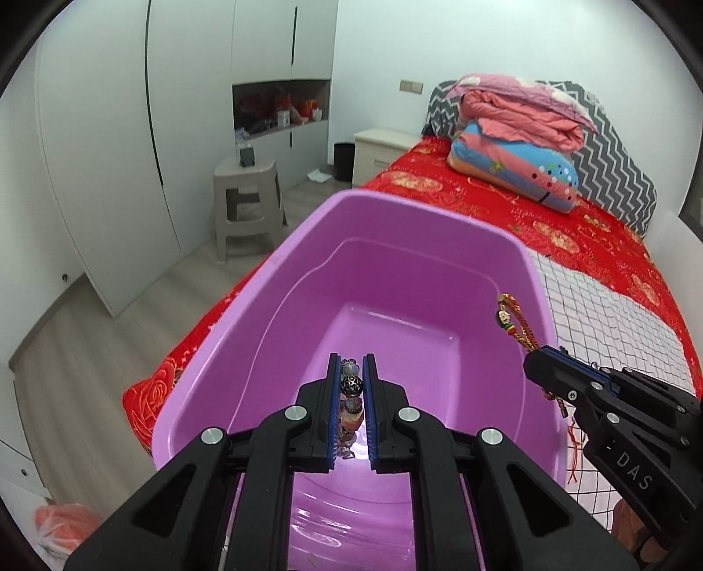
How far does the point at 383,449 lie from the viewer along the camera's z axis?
6.8cm

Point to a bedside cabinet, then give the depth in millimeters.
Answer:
[382,144], 1559 millimeters

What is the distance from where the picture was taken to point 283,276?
227mm

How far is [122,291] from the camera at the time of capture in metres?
0.963

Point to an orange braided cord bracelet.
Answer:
[516, 324]

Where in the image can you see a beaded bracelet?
[351, 386]

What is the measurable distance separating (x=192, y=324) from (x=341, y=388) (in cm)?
112.7

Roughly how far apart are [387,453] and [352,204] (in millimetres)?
301

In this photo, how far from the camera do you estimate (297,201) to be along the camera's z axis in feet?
5.947

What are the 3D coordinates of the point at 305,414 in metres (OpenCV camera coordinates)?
(-0.014, 0.038, 0.077)

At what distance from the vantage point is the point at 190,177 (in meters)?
1.100

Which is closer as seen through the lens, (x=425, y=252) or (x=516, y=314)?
(x=516, y=314)

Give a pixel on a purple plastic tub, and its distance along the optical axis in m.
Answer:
[518, 254], 0.273 m

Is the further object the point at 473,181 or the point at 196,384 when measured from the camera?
the point at 473,181

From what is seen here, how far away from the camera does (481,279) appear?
13.20 inches

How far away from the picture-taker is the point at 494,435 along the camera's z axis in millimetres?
64

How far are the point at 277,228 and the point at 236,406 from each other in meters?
1.189

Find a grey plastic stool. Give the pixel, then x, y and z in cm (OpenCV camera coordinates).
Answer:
(248, 197), at (-53.4, -49.4, 126.0)

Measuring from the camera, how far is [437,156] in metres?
1.200

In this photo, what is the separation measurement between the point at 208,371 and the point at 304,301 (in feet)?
0.480

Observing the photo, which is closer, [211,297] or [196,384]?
[196,384]

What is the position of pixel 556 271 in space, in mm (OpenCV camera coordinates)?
(561, -61, 586)
